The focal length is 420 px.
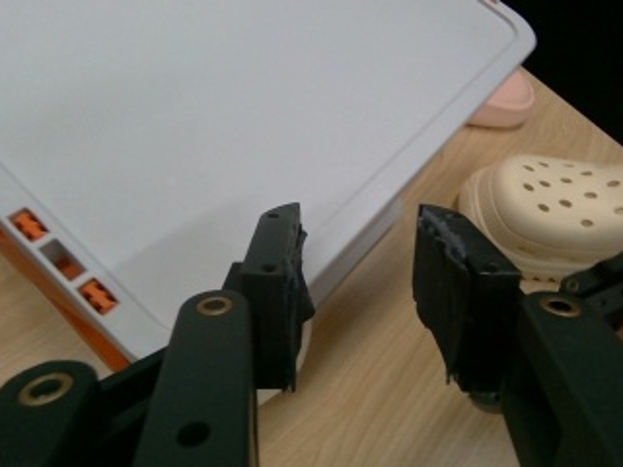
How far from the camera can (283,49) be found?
0.165m

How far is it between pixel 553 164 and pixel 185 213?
0.331 m

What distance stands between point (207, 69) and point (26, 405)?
0.414 ft

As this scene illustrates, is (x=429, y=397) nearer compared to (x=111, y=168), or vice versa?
(x=111, y=168)

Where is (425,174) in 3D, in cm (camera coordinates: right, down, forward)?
(10.5, -5.5, 39.0)

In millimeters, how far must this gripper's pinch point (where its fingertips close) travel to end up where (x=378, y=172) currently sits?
44

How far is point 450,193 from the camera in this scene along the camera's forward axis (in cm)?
38.6

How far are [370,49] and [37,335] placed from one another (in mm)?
242

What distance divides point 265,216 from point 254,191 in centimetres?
3.7

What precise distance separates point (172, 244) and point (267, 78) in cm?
7.5

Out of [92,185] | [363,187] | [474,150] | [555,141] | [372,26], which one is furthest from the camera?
[555,141]

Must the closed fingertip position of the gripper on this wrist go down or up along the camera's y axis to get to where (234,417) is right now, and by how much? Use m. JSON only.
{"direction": "down", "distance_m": 0.020}

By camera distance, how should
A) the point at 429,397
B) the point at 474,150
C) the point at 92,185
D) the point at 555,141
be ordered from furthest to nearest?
the point at 555,141 > the point at 474,150 > the point at 429,397 > the point at 92,185

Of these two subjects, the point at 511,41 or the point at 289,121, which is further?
the point at 511,41

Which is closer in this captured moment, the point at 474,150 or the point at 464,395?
the point at 464,395

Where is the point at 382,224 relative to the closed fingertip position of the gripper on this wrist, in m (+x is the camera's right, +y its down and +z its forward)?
(0.045, -0.009, 0.224)

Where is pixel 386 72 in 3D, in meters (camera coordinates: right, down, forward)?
(0.031, -0.066, 0.174)

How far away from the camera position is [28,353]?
24.3cm

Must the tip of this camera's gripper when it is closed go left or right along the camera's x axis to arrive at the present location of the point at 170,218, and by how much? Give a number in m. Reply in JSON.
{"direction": "left", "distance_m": 0.052}

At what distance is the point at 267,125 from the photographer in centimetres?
14.6

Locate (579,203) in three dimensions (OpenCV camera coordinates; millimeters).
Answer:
(205, -23, 318)

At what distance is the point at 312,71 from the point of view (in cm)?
16.4

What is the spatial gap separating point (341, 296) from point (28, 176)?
8.89 inches

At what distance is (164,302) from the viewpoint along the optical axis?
10.9cm

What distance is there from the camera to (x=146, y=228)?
0.386 ft

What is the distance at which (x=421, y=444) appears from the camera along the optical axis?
27.1 centimetres

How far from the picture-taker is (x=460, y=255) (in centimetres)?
8.5
